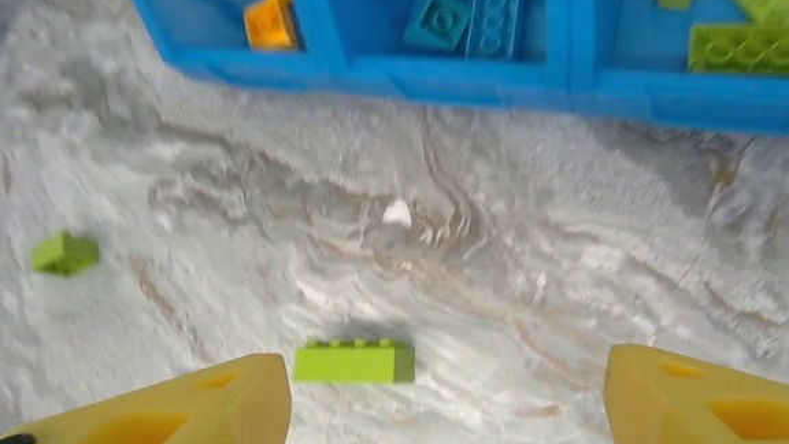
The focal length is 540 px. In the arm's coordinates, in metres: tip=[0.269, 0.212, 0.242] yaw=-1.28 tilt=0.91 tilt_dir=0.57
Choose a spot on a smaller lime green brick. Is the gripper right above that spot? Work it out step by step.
Smaller lime green brick: pixel (63, 251)
Going straight down, the gripper lands at: (585, 397)
Error right in the image ≈ -0.369 m
Error up in the image ≈ 0.108 m
Image right, in the arm's axes = (cos(yaw), sin(yaw)) = (cos(-1.28), sin(-1.28)) = (0.287, -0.958)
Image up, in the arm's axes = (-sin(yaw), cos(yaw)) = (0.958, 0.287)
Move = error right * image right + error up * image up = -0.369 * (0.287, -0.958) + 0.108 * (0.958, 0.287) = (-0.002, 0.384) m
Goal = tip + move = (0.269, 0.212) + (-0.002, 0.384) = (0.267, 0.596) m
Distance to move = sqrt((-0.002)^2 + 0.384^2) = 0.384 m
Lined up (within 0.02 m)? 0.384 >= 0.02, so no
